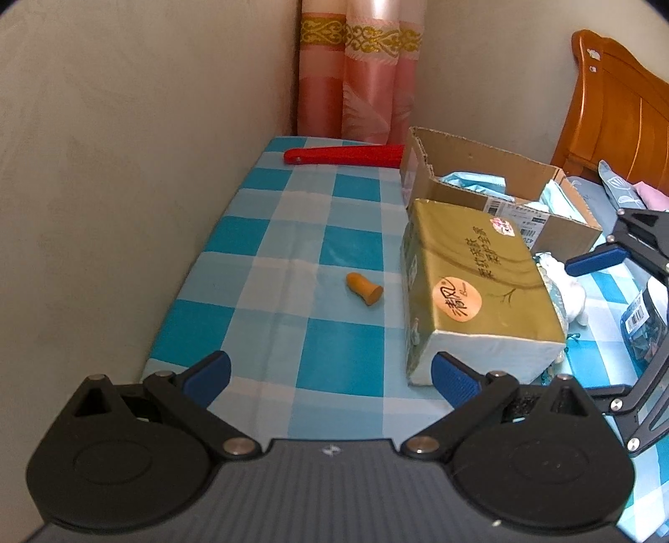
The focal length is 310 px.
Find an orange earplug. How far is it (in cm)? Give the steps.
Position in the image: (365, 288)
Endpoints: (345, 278), (380, 299)
Size in the image = √((380 - 345)² + (299 - 278)²) = 41 px
Real size ≈ 3.2 cm
Depth = focal length · real size / size in the image = 310 · 3.2 / 41 = 24.2 cm
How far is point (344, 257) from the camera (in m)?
0.276
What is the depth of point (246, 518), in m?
0.039
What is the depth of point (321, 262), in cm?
27.0
